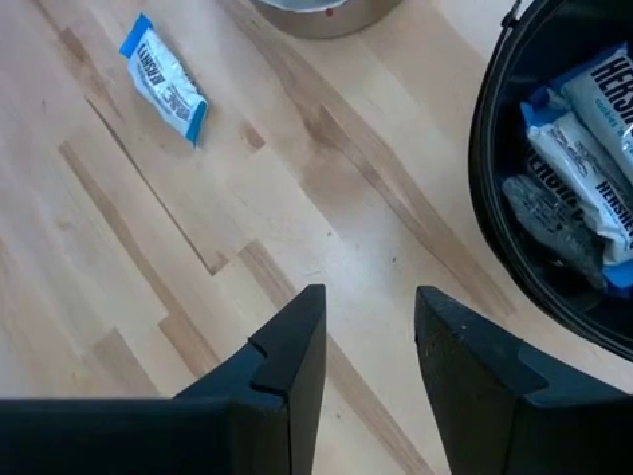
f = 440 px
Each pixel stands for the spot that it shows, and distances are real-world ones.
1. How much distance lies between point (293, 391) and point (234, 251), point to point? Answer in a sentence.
The distance from point (293, 391) to point (234, 251) is 24.0 centimetres.
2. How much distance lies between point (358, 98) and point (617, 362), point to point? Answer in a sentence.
The distance from point (358, 98) to point (617, 362) is 21.2 centimetres.
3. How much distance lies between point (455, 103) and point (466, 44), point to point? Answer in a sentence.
The distance from point (455, 103) to point (466, 44) is 3.5 centimetres.
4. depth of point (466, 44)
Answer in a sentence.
The depth of point (466, 44) is 24.9 centimetres.
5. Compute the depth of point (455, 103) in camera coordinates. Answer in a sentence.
The range from the camera to point (455, 103) is 25.2 centimetres.
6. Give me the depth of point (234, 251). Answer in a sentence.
The range from the camera to point (234, 251) is 29.8 centimetres.
